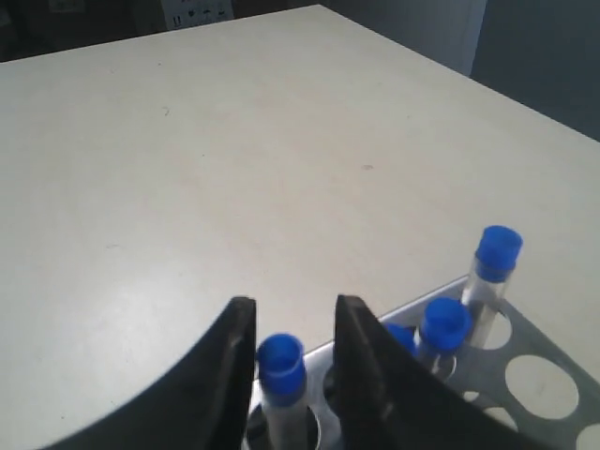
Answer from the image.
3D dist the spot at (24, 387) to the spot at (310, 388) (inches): 6.9
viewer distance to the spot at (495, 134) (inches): 16.6
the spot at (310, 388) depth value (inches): 5.7
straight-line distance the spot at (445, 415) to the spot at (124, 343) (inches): 8.9
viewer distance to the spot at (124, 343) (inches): 10.1
